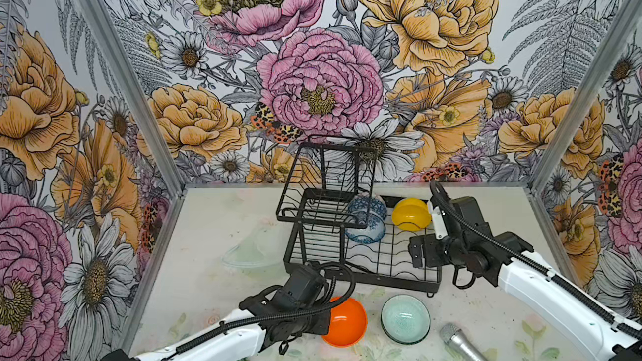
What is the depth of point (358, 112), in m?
1.073
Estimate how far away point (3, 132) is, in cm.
62.9
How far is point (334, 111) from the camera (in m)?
1.070
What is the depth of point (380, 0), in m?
0.854
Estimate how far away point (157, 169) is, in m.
1.159
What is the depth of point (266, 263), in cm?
106.1
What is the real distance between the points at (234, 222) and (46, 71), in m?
0.568
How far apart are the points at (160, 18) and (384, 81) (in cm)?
55.9
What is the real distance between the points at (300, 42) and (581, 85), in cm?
74.6
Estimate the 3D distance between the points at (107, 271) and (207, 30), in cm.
62.8
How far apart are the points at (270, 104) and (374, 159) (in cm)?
36.8
